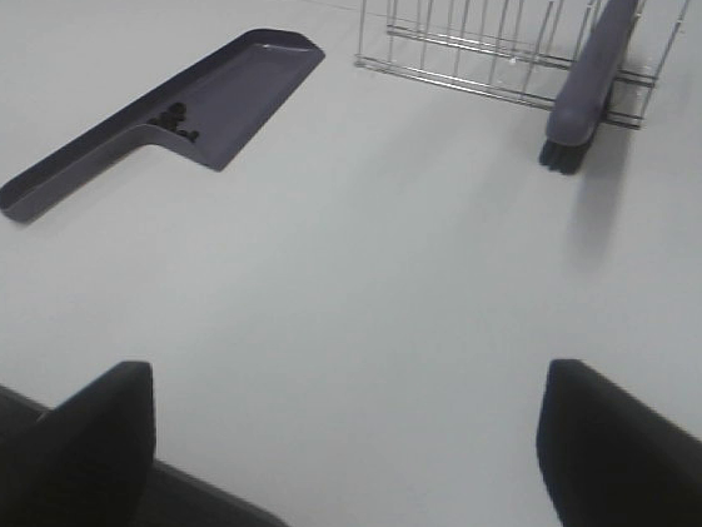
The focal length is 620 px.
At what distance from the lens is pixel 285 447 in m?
0.392

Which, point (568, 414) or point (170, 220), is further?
point (170, 220)

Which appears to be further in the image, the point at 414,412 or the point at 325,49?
the point at 325,49

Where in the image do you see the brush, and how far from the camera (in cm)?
(590, 69), 46.2 cm

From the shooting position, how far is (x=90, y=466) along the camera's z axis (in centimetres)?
9.3

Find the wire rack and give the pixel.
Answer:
(497,38)

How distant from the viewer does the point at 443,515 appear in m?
0.363

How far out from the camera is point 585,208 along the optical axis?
1.744ft

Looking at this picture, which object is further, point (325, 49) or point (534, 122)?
point (325, 49)

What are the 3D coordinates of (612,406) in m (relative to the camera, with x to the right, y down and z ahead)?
(0.040, 0.022, 0.099)

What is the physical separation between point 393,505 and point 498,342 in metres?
0.136

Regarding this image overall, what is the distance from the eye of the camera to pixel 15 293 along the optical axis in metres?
0.478

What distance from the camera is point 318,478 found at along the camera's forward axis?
379 millimetres

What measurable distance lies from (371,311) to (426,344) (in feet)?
0.159

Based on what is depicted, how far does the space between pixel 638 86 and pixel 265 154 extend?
0.393m

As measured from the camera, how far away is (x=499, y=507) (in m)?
0.366

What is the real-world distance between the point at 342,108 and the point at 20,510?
0.597 meters

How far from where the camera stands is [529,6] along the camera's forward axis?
77.6 centimetres

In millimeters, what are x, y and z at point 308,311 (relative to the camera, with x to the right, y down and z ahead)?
(-31, 35, 462)
